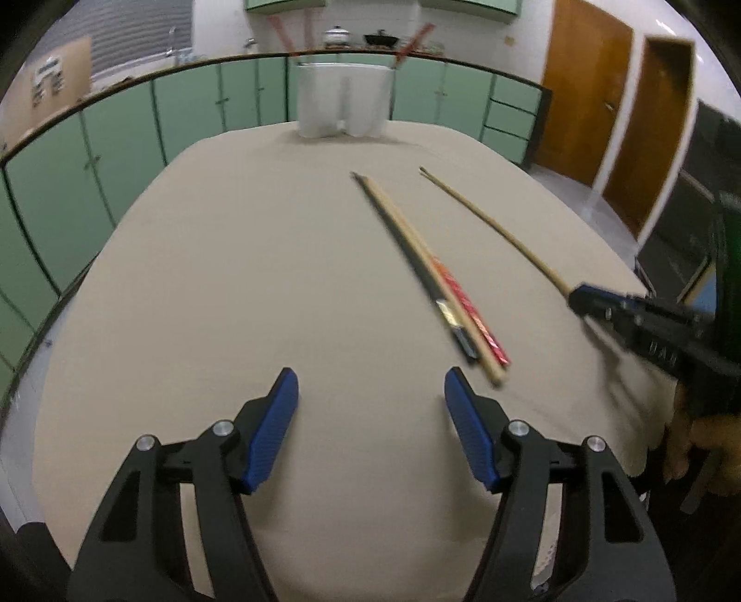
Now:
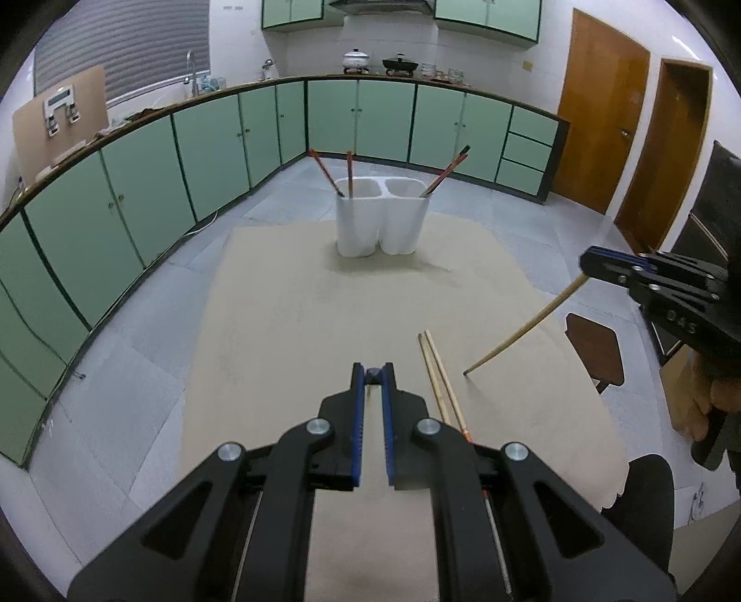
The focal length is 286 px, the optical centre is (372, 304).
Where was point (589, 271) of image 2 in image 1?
moved
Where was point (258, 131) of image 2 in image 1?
[236, 101]
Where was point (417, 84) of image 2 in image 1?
[397, 55]
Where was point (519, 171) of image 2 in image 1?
[503, 139]
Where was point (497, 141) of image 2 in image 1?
[479, 109]
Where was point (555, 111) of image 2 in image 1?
[537, 82]
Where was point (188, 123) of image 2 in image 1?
[167, 90]
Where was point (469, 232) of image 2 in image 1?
[445, 133]
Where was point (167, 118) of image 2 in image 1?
[147, 84]
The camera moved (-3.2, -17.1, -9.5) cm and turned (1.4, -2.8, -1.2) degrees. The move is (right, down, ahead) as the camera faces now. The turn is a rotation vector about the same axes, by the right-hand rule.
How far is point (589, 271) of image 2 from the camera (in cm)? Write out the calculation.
In image 1: it moved, so can't triangulate
Depth by eye ≈ 15.8 cm
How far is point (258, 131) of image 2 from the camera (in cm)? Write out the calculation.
In image 1: (236, 101)
Lens distortion: too large to triangulate
Depth by eye ≈ 157.0 cm
